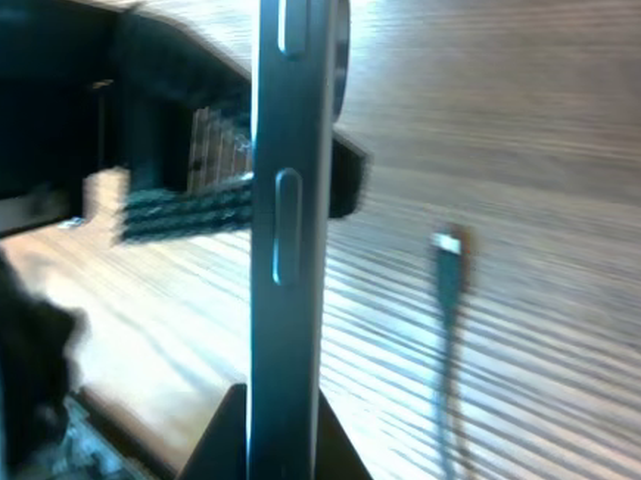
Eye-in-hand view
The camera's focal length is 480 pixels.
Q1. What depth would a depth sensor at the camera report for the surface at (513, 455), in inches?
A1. About 8.1 inches.

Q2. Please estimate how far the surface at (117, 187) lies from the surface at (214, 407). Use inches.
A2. About 7.0 inches.

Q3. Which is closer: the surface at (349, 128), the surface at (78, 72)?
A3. The surface at (78, 72).

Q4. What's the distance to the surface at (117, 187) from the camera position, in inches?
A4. About 13.9 inches.

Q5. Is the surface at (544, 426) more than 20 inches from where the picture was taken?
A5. No.

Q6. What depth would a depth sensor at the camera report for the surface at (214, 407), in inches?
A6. About 13.1 inches.

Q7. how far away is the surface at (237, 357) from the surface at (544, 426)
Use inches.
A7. About 7.0 inches.

